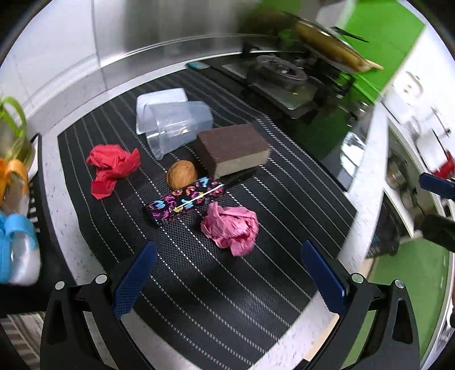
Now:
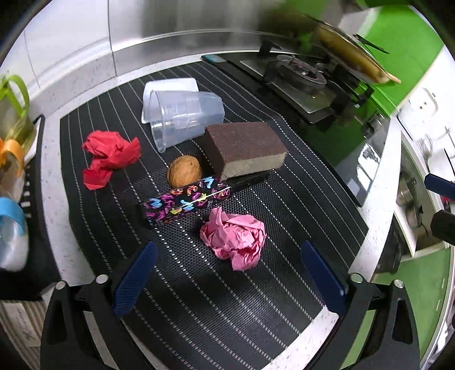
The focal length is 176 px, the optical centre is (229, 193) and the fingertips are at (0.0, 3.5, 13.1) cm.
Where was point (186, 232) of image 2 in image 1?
[188, 228]
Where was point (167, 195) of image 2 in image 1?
[169, 196]
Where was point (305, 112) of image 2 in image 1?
[287, 109]
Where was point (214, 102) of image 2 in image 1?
[203, 110]
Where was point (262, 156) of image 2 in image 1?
[249, 155]
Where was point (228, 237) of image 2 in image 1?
[225, 226]
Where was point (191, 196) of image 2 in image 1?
[190, 195]
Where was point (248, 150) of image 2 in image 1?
[236, 150]
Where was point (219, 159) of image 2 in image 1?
[211, 161]
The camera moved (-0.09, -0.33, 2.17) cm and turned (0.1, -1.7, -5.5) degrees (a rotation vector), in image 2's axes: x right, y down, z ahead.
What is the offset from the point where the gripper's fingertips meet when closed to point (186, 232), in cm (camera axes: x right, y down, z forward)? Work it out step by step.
Match in image 1: (188, 228)
Lens distortion: small
With the camera's turn undone = (188, 228) rotated by (-0.1, 1.7, 5.5) degrees = (190, 224)
Disparity in y = 224 - 232 = -8 px, too small to triangulate
Depth by eye ≈ 15.1 cm
Right of the camera ≈ -3.8 cm
Down from the camera ≈ 3.5 cm
Offset = (right, down, depth) - fingertips = (-3.8, 3.5, 15.1) - (0.0, 3.5, 13.1) = (-3.8, 0.0, 2.0) cm
Between the fingers? no
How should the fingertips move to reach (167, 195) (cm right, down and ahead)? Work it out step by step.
Match in image 1: (169, 196)
Lens distortion: small
With the camera's turn undone = (169, 196) rotated by (-0.1, 1.7, 5.5) degrees = (175, 191)
Disparity in x = 175 - 167 = 8 px, too small to triangulate
Depth by eye ≈ 13.7 cm
Right of the camera ≈ -5.0 cm
Down from the camera ≈ 0.2 cm
Offset = (right, down, depth) - fingertips = (-5.0, 0.2, 13.7) - (0.0, 3.5, 13.1) = (-5.0, -3.3, 0.6) cm
Between the fingers? no
